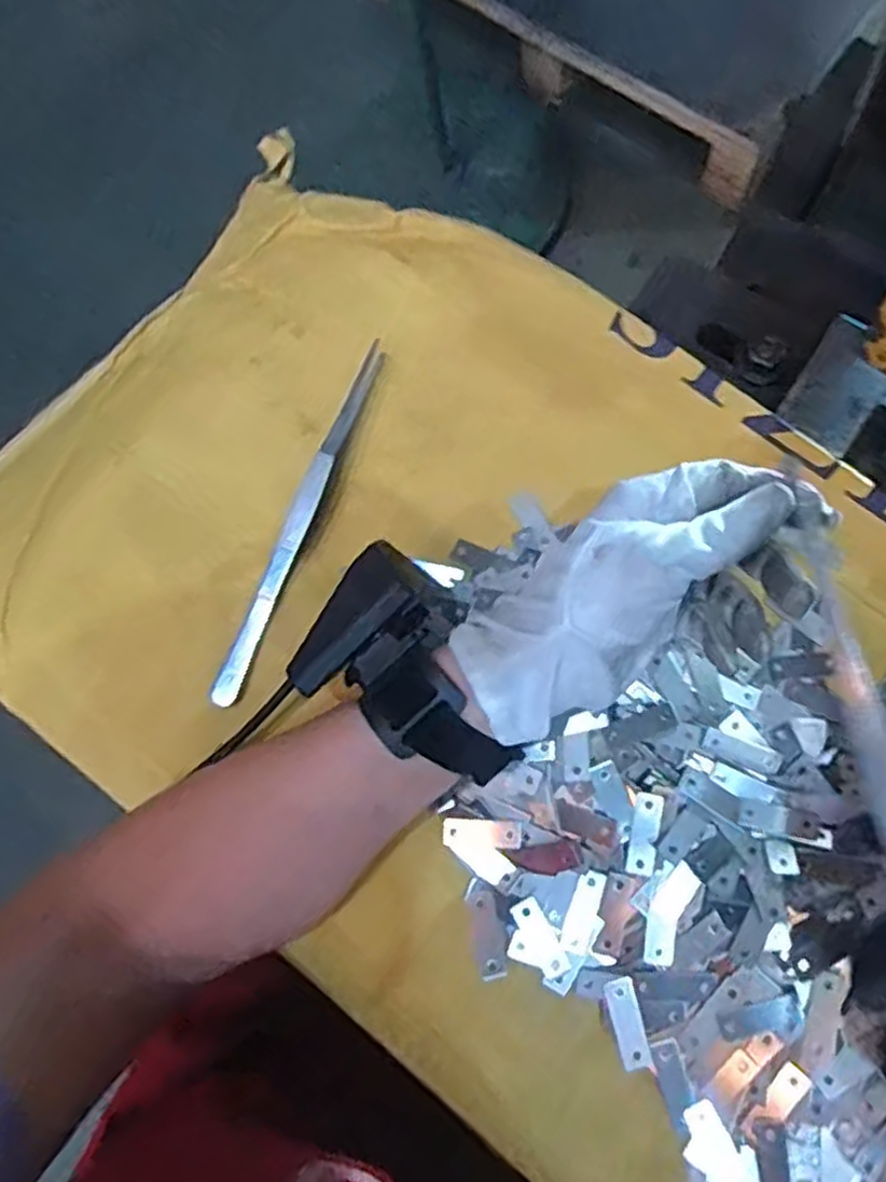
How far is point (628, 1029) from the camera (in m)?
0.334
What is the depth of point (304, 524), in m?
0.373
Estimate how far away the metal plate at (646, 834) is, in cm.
34.5
